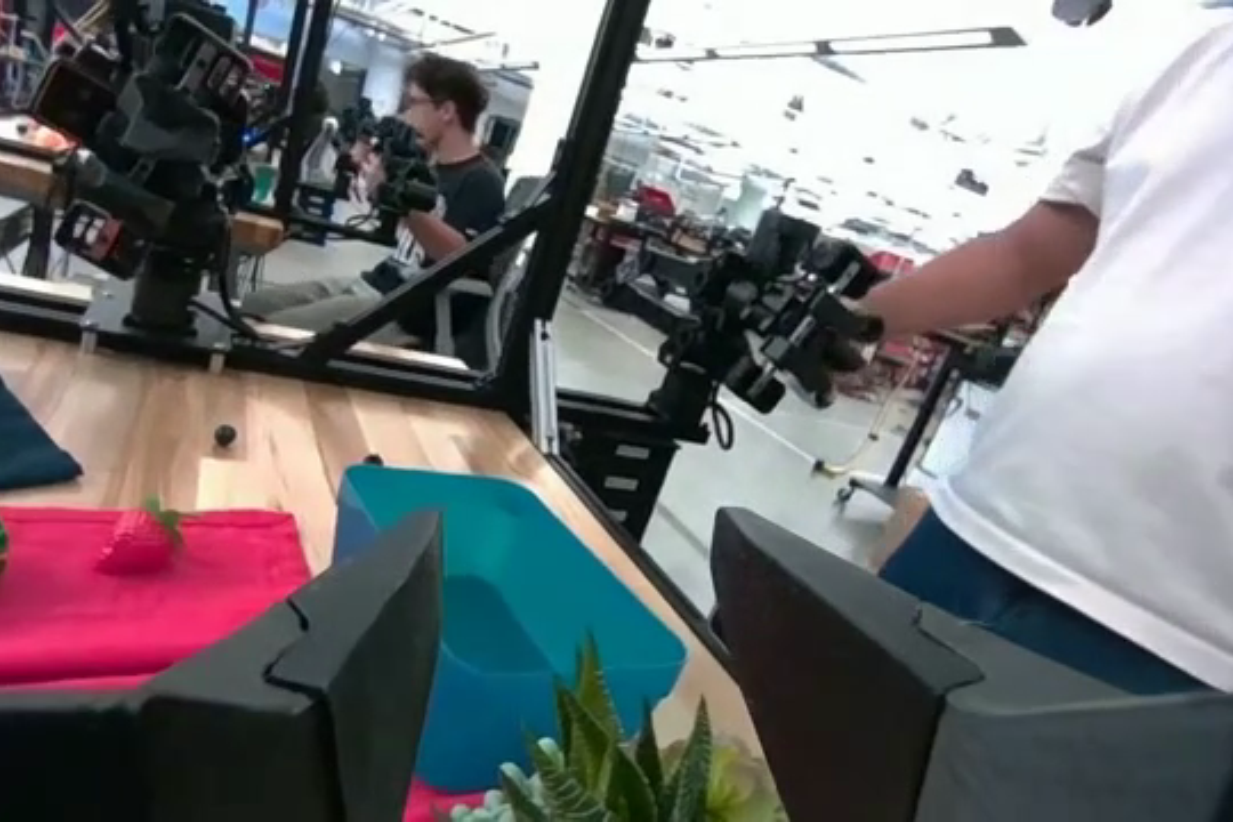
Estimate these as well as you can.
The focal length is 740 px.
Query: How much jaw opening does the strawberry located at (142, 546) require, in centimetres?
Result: 3.3 centimetres.
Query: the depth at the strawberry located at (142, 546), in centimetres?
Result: 38.7 centimetres.
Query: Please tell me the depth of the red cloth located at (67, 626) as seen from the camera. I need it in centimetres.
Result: 33.2 centimetres.
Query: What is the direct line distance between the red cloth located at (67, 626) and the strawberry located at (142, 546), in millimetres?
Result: 61 millimetres.
